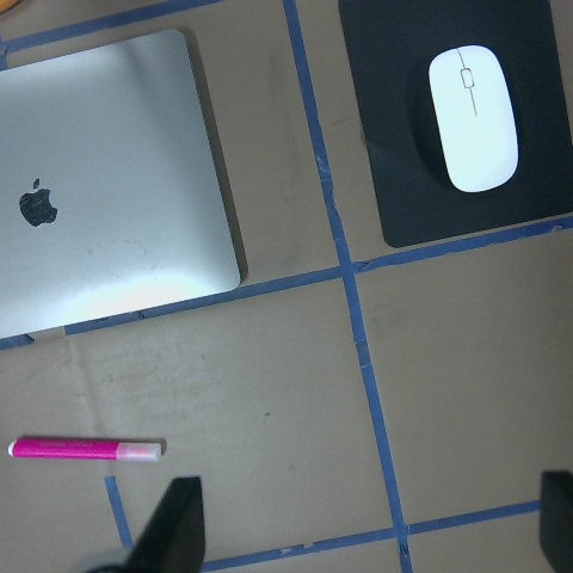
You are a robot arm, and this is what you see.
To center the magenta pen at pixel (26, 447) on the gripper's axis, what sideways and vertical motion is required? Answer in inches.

Left 11.0in and down 4.7in

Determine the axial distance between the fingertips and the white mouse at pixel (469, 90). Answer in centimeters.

28.7cm

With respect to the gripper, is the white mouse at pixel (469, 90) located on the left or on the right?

Right

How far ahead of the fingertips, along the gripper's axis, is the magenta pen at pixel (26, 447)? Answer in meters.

0.318m

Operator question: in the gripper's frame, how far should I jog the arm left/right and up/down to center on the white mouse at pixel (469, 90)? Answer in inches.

Right 3.8in and up 7.0in

